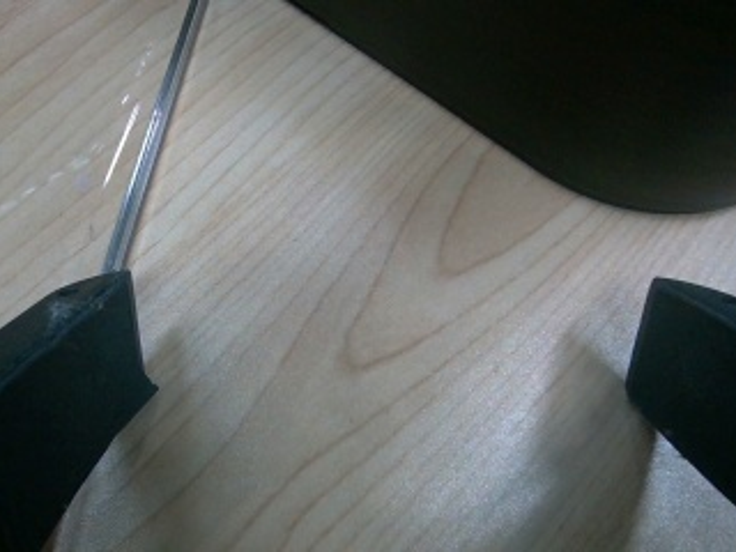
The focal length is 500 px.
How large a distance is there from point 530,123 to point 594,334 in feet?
0.15

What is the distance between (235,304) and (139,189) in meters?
0.04

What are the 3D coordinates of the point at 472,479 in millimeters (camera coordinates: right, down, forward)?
(18, 36, 89)

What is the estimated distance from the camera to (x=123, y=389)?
0.07 meters

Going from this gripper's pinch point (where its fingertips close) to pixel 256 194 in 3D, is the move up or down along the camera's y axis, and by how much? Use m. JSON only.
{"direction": "up", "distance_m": 0.026}

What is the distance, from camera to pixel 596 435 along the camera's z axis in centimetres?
9.4

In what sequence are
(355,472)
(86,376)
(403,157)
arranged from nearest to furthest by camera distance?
(86,376) < (355,472) < (403,157)

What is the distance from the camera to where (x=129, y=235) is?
10.5cm

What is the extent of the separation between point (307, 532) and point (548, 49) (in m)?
0.10

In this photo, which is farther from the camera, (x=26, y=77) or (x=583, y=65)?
(x=26, y=77)

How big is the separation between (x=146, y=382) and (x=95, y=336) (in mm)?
24

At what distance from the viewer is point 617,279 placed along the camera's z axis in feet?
0.35

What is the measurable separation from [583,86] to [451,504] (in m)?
0.08

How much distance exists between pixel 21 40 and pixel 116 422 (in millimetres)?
114

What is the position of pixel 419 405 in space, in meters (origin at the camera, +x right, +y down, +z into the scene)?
(0.010, 0.024, 0.094)

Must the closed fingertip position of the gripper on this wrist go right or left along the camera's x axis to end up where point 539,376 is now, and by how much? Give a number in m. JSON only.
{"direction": "right", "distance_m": 0.030}

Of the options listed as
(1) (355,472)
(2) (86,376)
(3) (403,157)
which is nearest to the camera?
(2) (86,376)

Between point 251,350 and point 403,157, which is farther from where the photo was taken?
point 403,157

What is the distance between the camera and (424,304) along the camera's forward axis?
102 mm

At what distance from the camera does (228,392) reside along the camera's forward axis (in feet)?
0.30

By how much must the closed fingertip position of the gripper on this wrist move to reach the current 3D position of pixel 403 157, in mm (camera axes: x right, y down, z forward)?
(6, -35, 4)

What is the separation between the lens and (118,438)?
8.7 centimetres

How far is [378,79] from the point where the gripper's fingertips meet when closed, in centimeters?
6.0

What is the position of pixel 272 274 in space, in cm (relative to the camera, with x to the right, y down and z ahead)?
(-2.0, 0.0, 10.3)

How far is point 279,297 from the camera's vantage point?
0.332ft

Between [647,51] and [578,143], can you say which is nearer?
[647,51]

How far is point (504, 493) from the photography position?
3.48 inches
